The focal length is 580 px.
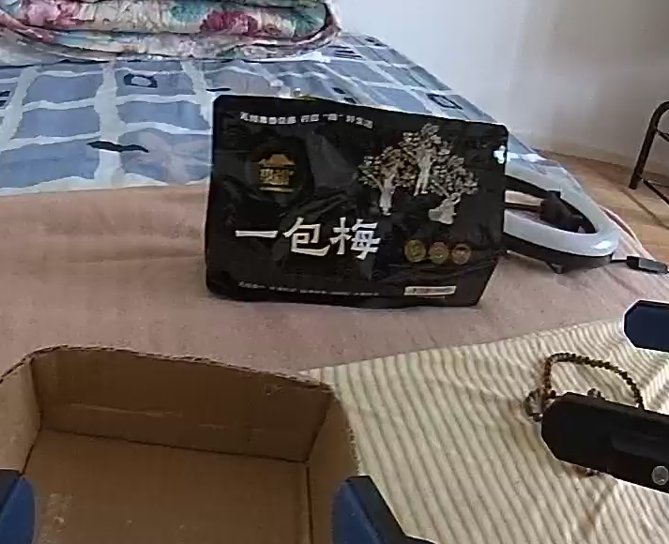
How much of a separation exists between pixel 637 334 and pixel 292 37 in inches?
41.62

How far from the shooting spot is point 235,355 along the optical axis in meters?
0.38

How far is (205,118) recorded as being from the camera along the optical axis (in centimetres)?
78.3

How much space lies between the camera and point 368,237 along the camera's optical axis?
0.44 m

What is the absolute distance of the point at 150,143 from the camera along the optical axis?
669 mm

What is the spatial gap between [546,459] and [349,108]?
10.87 inches

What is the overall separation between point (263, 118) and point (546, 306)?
0.31 m

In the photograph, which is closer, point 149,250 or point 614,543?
point 614,543

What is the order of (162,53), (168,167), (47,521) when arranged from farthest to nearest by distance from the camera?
(162,53), (168,167), (47,521)

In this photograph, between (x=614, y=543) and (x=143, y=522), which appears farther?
(x=614, y=543)

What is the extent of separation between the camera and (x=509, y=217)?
1.869 ft

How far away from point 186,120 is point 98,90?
0.673 feet

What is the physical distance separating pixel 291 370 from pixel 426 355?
0.330 ft

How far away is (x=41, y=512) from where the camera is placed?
0.787ft

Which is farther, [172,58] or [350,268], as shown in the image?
[172,58]

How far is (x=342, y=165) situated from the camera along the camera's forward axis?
16.74 inches

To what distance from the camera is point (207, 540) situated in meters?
0.26

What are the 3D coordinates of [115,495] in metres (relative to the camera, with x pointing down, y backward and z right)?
(0.114, -0.262, -0.108)

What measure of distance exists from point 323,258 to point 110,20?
0.80m

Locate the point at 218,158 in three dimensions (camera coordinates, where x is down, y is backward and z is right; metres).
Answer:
(-0.080, -0.395, -0.079)

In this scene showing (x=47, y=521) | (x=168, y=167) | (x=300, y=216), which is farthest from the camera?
(x=168, y=167)

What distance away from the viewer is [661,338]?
0.21 m

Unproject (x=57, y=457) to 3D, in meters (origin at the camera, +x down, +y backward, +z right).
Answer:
(0.099, -0.271, -0.145)
